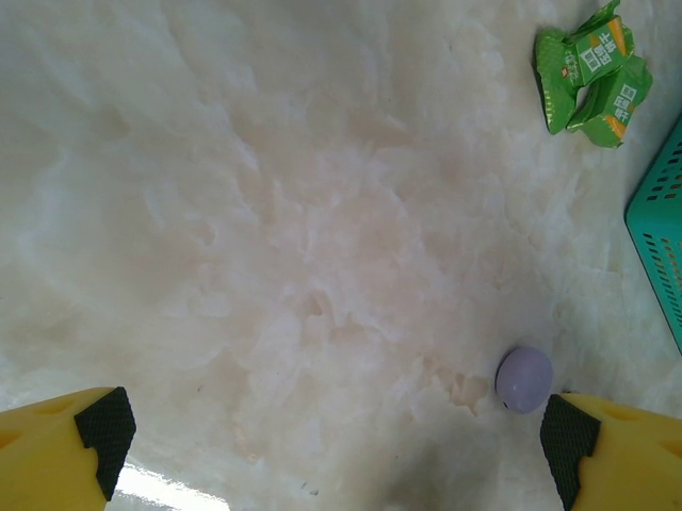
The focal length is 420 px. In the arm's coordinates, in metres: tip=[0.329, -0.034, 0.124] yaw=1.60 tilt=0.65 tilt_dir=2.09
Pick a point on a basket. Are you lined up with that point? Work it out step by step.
Basket: pixel (654, 210)
Going straight down, the gripper lands at: (198, 300)
Error right in the image: about 0.359 m
Error up in the image: about 0.033 m
Image right, in the arm's axes = (cos(yaw), sin(yaw)) = (cos(1.60), sin(1.60)) = (-0.029, 1.000)
Image up, in the arm's axes = (-sin(yaw), cos(yaw)) = (-1.000, -0.029)
Move = error right * image right + error up * image up = 0.359 * (-0.029, 1.000) + 0.033 * (-1.000, -0.029) = (-0.043, 0.358) m
Goal = tip + move = (0.329, -0.034) + (-0.043, 0.358) = (0.286, 0.324) m
Distance to move = sqrt((-0.043)^2 + 0.358^2) = 0.361 m
Lined up (within 0.02 m)? 0.361 >= 0.02, so no
